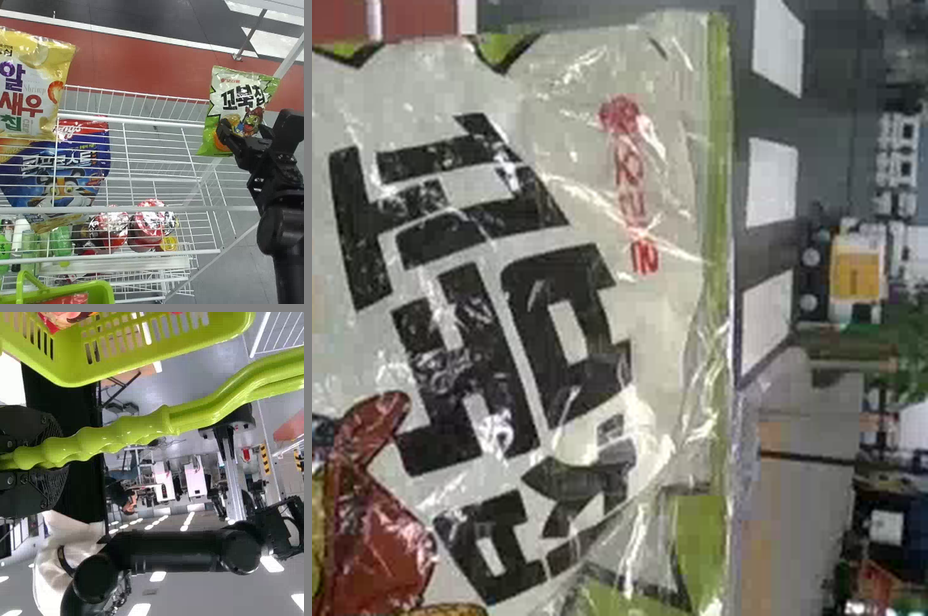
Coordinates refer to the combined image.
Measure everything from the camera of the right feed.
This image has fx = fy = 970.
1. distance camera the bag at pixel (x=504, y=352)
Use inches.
7.1 in
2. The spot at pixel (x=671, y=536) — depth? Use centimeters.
18.9 cm
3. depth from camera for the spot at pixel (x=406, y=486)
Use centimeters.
17.4 cm
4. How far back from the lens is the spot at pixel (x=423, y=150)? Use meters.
0.189 m
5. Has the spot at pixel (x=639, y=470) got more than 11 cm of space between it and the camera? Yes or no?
Yes
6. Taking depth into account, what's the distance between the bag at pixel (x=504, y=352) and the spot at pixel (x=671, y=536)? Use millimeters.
49 mm
